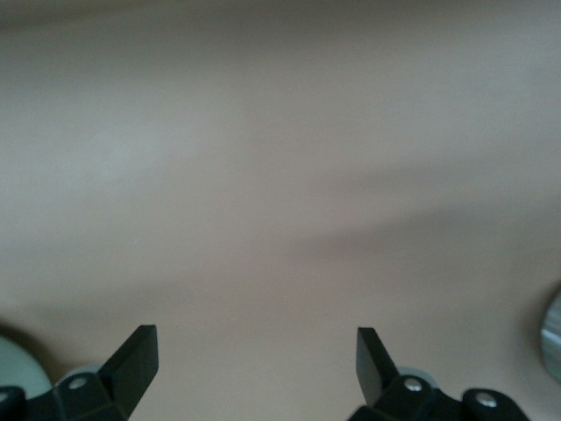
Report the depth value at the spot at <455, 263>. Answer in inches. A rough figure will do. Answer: 19 in
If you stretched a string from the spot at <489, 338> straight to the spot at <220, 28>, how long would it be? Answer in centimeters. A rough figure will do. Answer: 57 cm
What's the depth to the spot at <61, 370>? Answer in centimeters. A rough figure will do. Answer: 50 cm
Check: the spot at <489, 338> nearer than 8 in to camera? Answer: no
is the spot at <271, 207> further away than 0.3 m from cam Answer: yes
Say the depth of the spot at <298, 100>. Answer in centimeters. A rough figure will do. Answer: 44 cm
